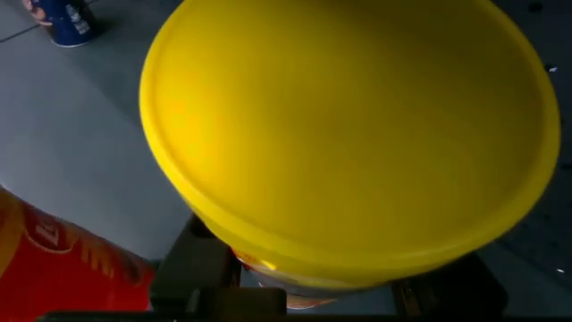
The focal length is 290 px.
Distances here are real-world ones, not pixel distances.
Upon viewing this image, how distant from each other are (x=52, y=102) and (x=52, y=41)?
0.419 feet

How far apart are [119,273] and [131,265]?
0.017 m

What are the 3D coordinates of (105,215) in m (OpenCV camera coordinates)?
(-0.172, 0.052, 0.282)

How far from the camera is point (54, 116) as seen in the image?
1.140ft

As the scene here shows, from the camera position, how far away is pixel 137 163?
0.314m

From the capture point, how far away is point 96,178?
0.996 ft

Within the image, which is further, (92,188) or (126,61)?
(126,61)

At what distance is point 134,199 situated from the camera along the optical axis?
29.2 centimetres

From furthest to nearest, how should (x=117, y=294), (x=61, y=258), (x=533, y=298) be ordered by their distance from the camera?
(x=533, y=298)
(x=117, y=294)
(x=61, y=258)

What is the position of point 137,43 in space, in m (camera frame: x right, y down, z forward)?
(-0.211, -0.170, 0.421)

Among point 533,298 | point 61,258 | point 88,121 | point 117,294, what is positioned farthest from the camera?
point 88,121

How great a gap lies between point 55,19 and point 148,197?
0.871ft

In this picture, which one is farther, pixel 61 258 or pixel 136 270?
pixel 136 270

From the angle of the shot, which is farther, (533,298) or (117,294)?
(533,298)

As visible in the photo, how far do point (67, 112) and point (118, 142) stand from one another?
3.42 inches

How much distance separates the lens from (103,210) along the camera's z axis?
28.5 cm

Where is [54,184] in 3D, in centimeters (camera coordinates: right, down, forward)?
(-23.4, 2.4, 29.8)

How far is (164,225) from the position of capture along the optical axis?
278 millimetres

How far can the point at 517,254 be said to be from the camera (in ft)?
0.898

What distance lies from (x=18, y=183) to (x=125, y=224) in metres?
0.127

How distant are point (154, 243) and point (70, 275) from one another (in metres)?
0.132

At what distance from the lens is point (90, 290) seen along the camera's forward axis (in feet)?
0.489

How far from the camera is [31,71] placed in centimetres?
38.8
